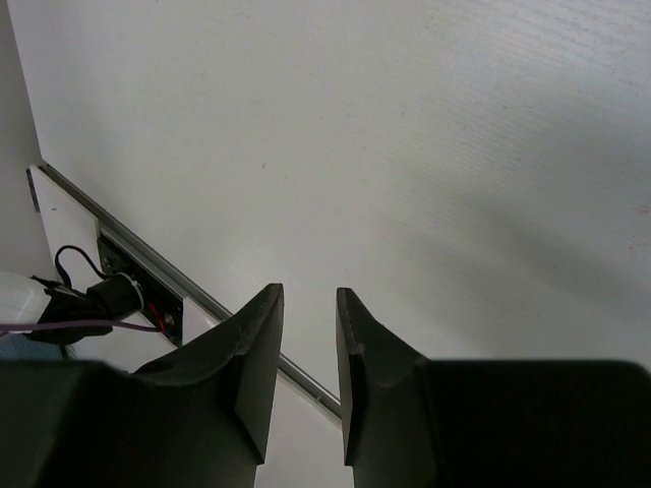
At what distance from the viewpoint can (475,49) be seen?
21.7cm

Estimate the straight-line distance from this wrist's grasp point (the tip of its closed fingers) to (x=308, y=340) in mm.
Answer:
268

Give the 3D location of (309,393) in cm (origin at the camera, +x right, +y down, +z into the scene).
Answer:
(-1.8, 16.2, 44.7)

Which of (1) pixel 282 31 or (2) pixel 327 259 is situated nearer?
(1) pixel 282 31

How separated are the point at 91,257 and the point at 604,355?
2.300 feet

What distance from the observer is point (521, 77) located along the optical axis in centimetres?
21.0

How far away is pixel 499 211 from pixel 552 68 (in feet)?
0.27

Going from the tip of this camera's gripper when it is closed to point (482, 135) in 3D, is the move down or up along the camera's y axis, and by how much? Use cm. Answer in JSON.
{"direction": "up", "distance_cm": 8.4}

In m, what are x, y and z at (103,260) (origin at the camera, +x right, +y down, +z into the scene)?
(-0.350, 0.017, 0.622)

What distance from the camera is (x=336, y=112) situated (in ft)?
0.93

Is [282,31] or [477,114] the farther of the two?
[282,31]

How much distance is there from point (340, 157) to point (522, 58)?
13.3cm

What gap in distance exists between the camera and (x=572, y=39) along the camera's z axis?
0.19 metres

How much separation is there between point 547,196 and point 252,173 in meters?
0.24

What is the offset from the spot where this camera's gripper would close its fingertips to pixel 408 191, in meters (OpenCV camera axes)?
(0.063, -0.057, 0.126)

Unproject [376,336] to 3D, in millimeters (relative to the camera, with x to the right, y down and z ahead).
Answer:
(12, 20, 95)

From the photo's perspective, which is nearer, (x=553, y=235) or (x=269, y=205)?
(x=553, y=235)

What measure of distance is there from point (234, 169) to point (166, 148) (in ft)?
0.34

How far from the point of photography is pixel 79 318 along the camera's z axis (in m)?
0.51

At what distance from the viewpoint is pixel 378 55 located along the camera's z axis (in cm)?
25.0

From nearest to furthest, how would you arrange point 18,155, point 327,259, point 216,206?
point 327,259, point 216,206, point 18,155

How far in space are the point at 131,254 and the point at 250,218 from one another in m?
0.27

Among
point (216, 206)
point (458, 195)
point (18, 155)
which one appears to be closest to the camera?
point (458, 195)

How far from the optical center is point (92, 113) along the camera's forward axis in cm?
48.6

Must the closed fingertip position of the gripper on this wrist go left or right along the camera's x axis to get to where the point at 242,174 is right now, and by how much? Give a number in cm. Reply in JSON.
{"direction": "left", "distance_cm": 7.0}

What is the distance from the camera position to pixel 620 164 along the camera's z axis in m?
0.20

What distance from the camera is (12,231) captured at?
70.6 cm
